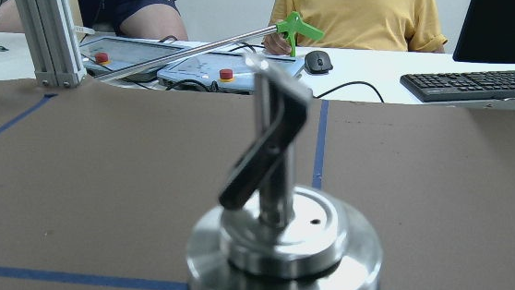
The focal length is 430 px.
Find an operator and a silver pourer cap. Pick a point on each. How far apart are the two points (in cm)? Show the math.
Operator: pixel (355, 6), depth ≈ 131.3 cm
Silver pourer cap: pixel (282, 243), depth ≈ 10.1 cm
Gap across the image ≈ 62.3 cm
Depth gap = 131.3 − 10.1 = 121.2 cm
Total distance = √(gap across the image² + depth gap²) = √(62.3² + 121.2²) = 136.3 cm
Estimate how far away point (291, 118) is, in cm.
9.0
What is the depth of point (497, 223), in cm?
39.7
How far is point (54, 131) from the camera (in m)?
0.532
